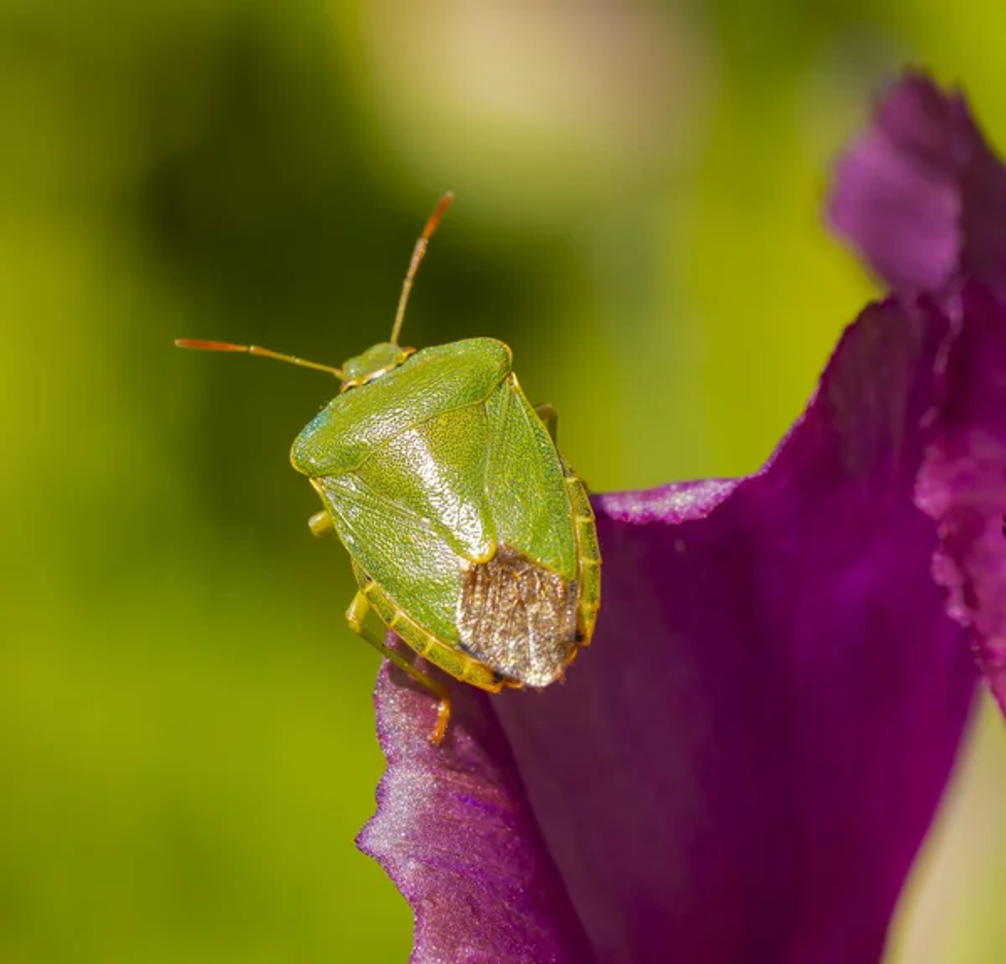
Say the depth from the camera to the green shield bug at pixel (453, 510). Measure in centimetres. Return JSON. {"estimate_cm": 8.3}
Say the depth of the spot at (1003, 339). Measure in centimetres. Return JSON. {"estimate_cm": 7.5}
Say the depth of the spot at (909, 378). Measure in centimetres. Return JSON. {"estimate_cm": 7.5}
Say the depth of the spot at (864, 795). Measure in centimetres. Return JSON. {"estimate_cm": 7.7}
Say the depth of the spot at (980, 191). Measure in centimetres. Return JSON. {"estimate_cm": 8.4}
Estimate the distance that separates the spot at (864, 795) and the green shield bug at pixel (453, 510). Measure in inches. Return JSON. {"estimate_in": 0.6}
